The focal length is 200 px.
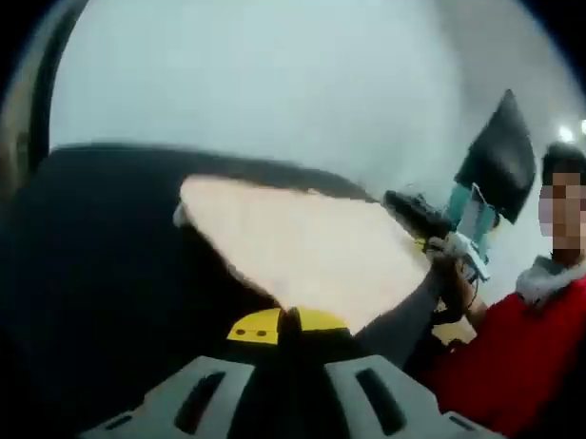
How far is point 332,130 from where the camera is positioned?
67.5 centimetres

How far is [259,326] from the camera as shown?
0.311ft

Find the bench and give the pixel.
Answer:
(108,266)

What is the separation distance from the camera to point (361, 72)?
0.590 metres

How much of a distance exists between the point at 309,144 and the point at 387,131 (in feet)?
1.411

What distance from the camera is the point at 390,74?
2.089 feet

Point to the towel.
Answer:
(302, 249)

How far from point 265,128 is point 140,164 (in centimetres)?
39.1

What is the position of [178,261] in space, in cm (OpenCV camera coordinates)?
(-11.5, 4.2, 17.5)

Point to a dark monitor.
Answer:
(503, 158)

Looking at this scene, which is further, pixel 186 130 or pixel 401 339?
pixel 186 130

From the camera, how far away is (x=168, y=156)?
340 millimetres

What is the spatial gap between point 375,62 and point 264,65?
0.480 m

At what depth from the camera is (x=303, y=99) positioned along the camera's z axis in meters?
0.565

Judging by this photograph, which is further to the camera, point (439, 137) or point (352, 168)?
point (439, 137)

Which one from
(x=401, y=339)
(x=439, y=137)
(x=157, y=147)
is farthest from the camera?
(x=439, y=137)

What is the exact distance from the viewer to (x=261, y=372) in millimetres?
60

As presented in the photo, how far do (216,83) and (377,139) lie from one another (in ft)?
2.268

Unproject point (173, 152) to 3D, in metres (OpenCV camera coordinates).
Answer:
(-0.258, -0.145, 0.362)

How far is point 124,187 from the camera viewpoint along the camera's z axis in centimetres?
21.5
